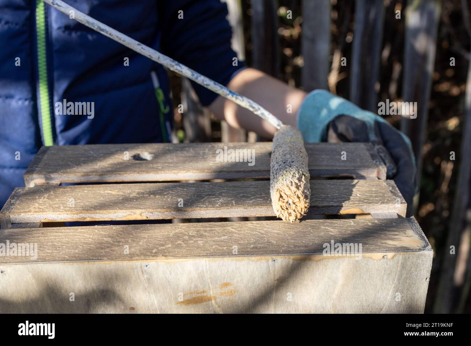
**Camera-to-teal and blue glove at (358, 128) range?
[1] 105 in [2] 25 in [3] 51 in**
2

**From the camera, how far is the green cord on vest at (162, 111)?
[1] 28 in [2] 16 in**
1

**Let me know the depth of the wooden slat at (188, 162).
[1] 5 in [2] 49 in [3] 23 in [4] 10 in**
3

